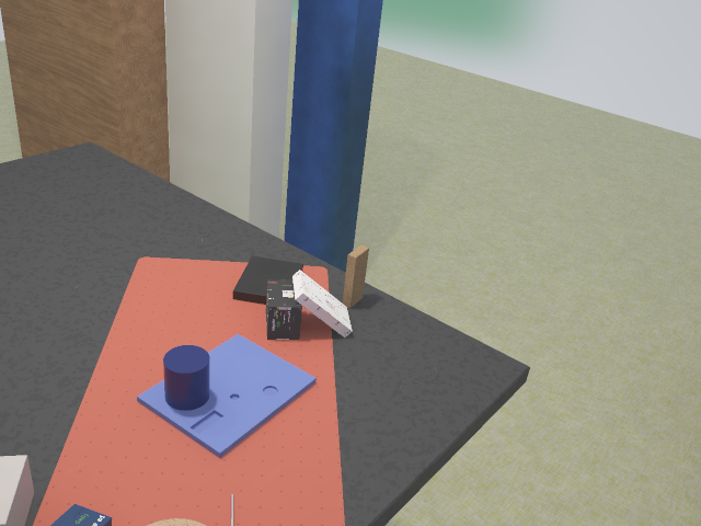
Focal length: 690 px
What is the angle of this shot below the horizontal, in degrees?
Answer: 30 deg.
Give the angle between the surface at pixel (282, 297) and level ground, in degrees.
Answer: 0 deg.
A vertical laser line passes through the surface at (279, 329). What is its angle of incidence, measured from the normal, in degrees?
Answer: 90 deg.
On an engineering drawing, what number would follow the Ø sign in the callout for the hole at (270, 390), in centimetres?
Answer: 2 cm.
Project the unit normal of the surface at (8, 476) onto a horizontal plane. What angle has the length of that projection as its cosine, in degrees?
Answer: 90 deg.
